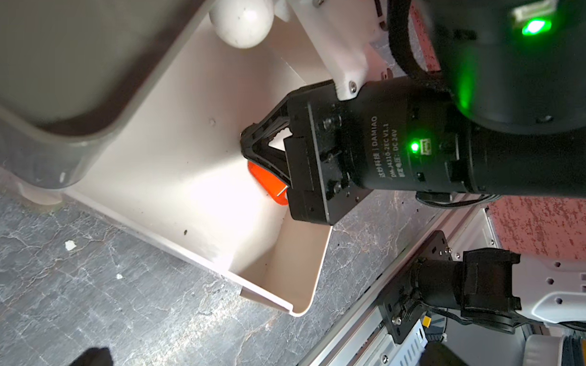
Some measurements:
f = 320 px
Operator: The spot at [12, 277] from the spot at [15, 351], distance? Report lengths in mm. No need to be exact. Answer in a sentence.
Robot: The direct distance between the spot at [12, 277] and the spot at [15, 351] works out to 47 millimetres.
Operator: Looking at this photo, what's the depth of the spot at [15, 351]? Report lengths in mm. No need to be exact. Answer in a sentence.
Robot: The camera depth at the spot at [15, 351] is 204 millimetres.
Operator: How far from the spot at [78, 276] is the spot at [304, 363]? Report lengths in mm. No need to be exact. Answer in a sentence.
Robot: The distance from the spot at [304, 363] to the spot at [78, 276] is 256 millimetres.
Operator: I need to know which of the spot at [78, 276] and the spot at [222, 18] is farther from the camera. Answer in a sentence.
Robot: Out of the spot at [78, 276] and the spot at [222, 18], the one further from the camera is the spot at [78, 276].
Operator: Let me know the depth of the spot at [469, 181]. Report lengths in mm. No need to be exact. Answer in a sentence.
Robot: Measured from the camera, the spot at [469, 181] is 145 millimetres away.
